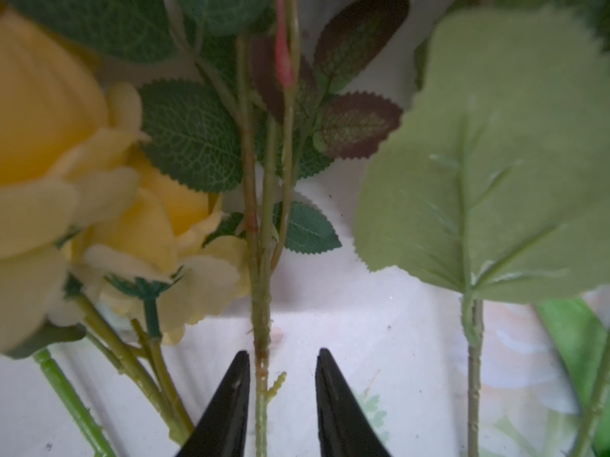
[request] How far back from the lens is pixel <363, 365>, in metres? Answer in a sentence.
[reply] The camera sees pixel <363, 365> at a depth of 0.122 meters.
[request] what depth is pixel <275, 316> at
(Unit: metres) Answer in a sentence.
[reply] Pixel <275, 316> appears at a camera distance of 0.112 meters.
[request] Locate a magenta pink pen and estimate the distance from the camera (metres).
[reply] I can't see the magenta pink pen here.
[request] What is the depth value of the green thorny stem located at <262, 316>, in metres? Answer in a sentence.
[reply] The range from the camera to the green thorny stem located at <262, 316> is 0.092 meters.
